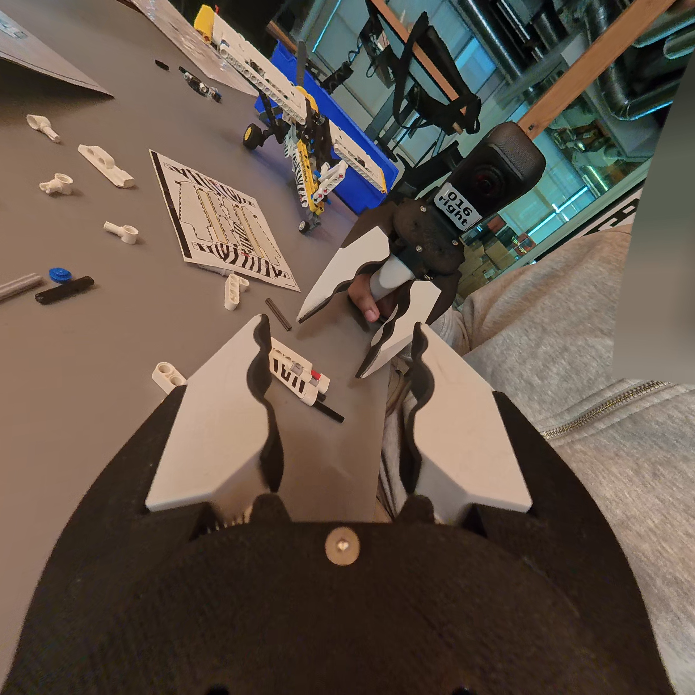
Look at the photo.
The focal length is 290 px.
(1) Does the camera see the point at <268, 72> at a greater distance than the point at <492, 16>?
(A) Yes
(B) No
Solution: (B) No
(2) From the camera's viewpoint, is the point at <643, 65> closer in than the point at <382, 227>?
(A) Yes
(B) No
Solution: (B) No
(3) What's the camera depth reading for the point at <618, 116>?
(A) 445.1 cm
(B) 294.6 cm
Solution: (B) 294.6 cm
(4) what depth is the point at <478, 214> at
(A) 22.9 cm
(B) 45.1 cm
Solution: (A) 22.9 cm
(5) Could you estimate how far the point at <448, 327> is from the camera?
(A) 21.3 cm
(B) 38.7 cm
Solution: (B) 38.7 cm
